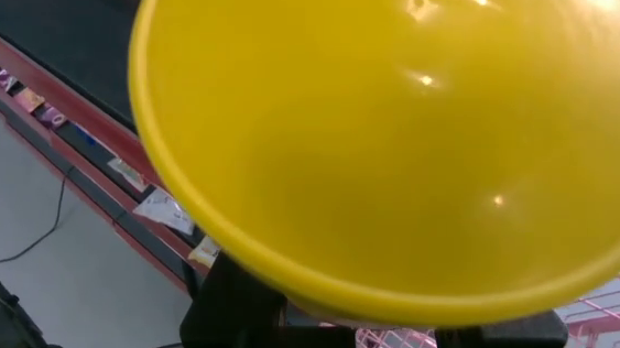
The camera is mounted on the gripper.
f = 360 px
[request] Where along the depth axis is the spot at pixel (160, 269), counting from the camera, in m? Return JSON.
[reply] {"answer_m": 1.217}
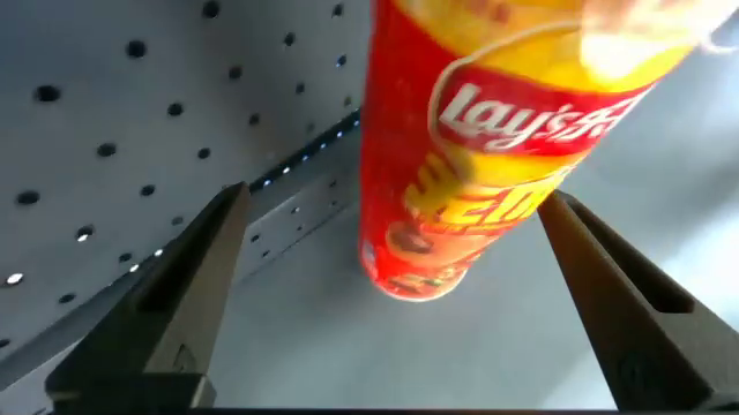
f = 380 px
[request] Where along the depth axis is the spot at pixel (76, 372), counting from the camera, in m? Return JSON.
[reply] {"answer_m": 0.066}
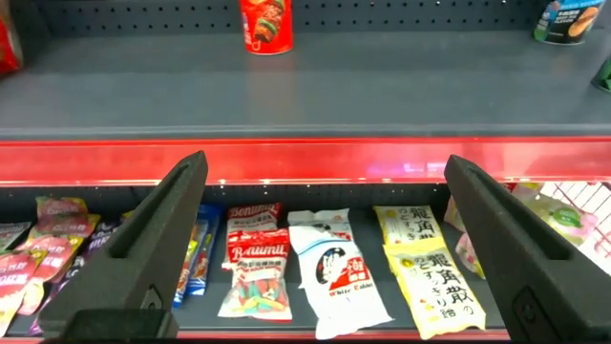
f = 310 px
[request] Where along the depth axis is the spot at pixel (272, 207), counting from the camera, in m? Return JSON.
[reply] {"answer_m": 0.743}
